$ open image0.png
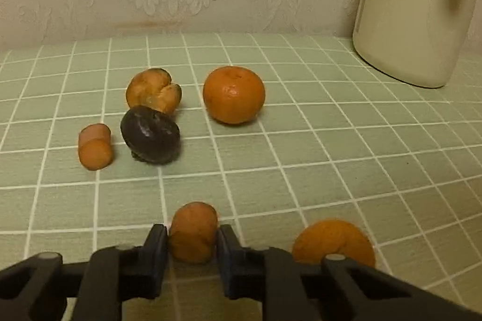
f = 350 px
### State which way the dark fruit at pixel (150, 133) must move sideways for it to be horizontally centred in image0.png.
right

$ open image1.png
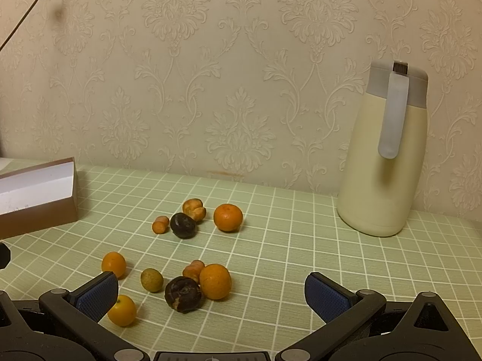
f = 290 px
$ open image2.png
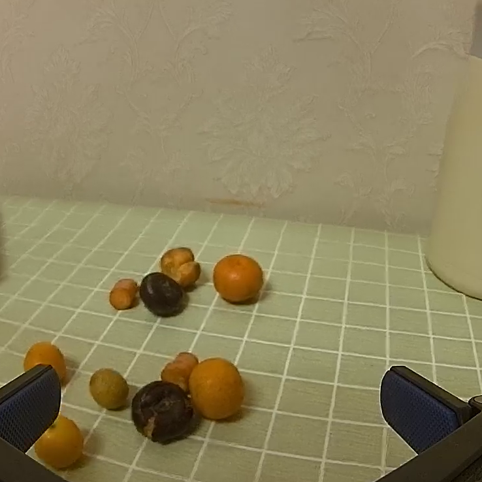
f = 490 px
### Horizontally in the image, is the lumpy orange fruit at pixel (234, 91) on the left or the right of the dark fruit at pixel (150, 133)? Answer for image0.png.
right

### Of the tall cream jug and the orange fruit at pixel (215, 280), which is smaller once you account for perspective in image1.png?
the orange fruit

